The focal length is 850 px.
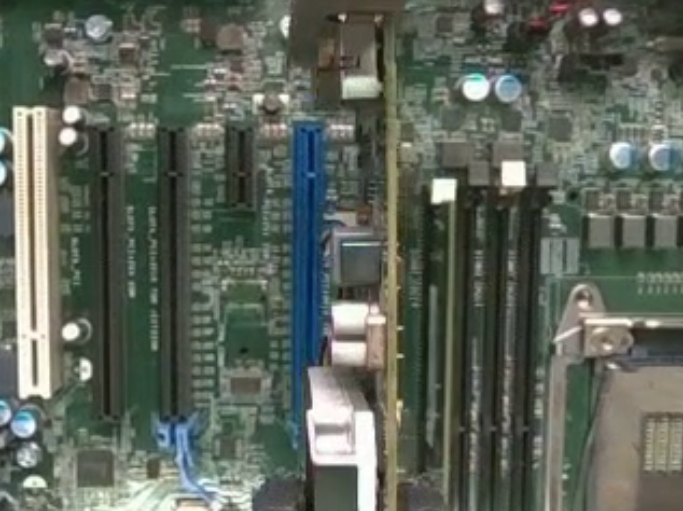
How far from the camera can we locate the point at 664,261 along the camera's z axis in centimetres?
27.4

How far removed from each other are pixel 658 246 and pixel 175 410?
15.7 centimetres

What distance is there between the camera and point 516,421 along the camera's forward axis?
27.3cm

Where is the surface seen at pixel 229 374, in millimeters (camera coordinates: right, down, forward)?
(-35, 37, 266)

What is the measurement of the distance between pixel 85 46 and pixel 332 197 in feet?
0.289

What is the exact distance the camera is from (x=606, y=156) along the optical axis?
0.264 meters

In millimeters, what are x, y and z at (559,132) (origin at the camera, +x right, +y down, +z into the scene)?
(67, -38, 267)

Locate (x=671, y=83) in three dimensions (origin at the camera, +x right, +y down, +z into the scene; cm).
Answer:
(10.3, -5.4, 26.9)

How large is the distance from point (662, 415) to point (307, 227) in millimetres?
130

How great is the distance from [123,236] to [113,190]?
15 millimetres

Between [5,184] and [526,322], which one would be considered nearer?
[5,184]

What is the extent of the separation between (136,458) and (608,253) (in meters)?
0.163

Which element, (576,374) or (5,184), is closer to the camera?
(5,184)

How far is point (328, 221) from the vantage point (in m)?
0.252

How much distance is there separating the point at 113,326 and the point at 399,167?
0.330 feet

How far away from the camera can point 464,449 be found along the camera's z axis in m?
0.273

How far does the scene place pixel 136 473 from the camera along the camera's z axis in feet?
0.874

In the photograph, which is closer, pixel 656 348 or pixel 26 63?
pixel 26 63

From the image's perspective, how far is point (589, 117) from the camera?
0.268m

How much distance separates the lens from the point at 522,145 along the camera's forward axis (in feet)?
0.862

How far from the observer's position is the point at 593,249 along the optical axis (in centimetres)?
27.1
